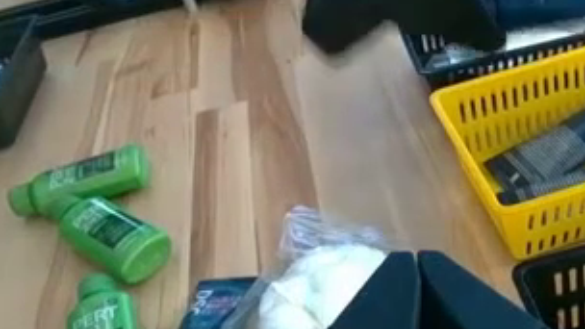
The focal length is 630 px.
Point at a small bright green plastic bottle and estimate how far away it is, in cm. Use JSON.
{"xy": [110, 174], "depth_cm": 44.4}
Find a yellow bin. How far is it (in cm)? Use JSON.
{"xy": [503, 106], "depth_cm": 40.0}
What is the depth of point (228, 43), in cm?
60.4
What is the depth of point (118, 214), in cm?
41.0
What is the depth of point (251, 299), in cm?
34.2
